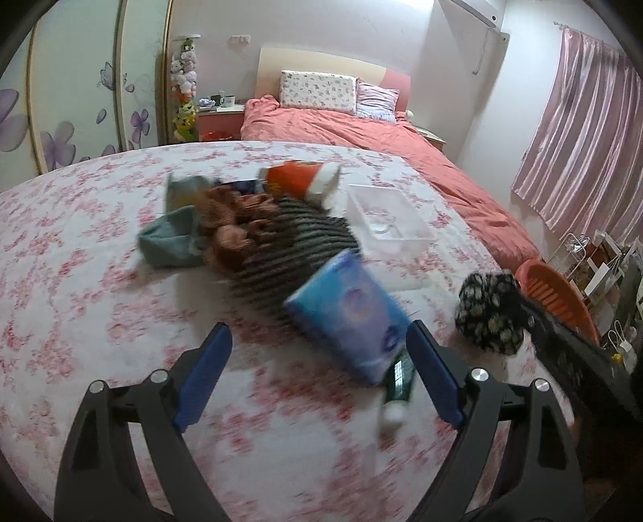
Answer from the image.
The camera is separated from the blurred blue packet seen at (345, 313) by 13.6 cm.
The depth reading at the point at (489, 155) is 221.1 cm.
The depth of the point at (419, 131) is 217.3 cm.
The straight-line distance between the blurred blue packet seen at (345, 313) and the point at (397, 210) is 19.1 cm.
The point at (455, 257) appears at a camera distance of 25.5 cm.
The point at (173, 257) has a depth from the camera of 17.0 cm.
